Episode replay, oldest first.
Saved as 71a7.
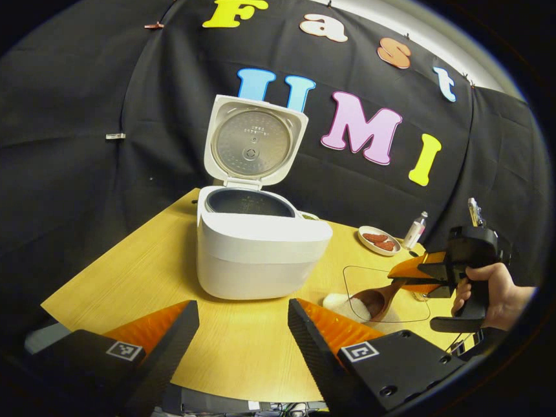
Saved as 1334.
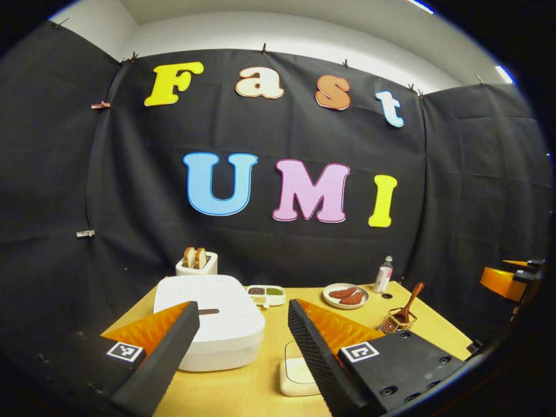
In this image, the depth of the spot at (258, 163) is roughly 916 mm.
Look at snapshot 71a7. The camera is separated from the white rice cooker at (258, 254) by 299 mm.
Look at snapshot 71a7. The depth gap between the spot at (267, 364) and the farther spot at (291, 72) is 488 mm.
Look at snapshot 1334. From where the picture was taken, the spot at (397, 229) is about 1004 mm away.
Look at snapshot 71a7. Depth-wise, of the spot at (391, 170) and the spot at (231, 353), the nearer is the spot at (231, 353).
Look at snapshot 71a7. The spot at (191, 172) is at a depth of 881 mm.
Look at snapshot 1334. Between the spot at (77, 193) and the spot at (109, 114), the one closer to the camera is the spot at (77, 193).
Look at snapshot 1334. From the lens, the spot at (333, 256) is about 977 mm away.
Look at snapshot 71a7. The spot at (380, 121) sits 801 mm from the camera.
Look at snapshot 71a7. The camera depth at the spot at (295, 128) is 502 mm.
